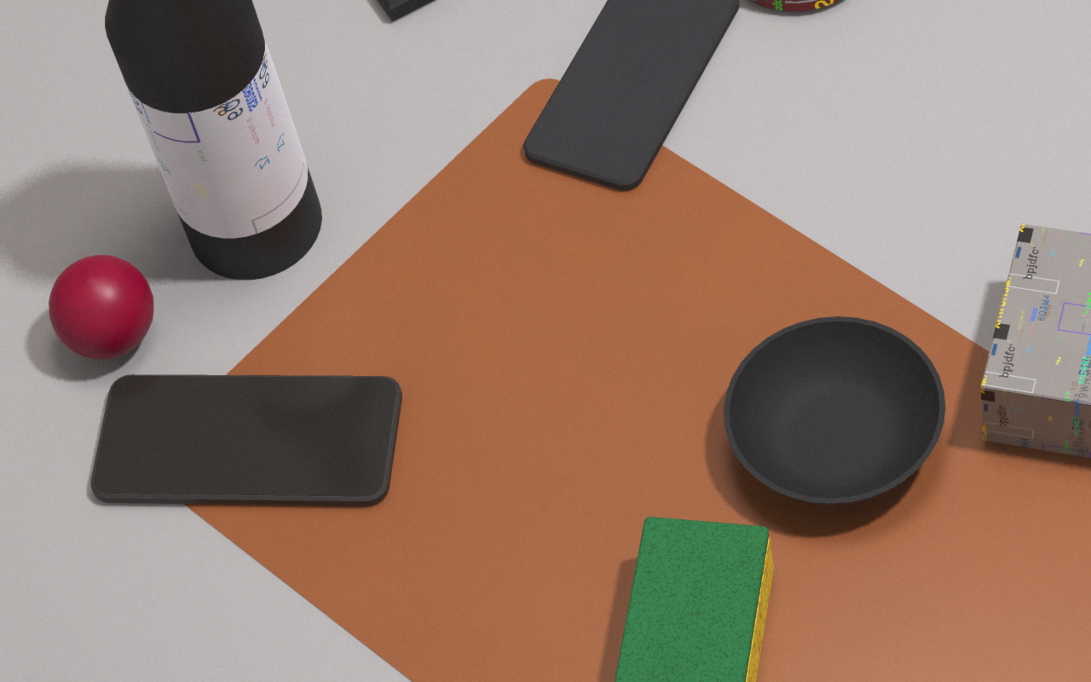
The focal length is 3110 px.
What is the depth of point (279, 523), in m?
1.627
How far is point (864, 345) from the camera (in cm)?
161.6
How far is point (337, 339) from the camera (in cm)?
168.8
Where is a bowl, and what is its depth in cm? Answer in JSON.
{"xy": [834, 410], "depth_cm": 161.4}
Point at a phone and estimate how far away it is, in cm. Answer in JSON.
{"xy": [248, 440], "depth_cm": 164.9}
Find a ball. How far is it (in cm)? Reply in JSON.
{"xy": [101, 307], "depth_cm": 165.9}
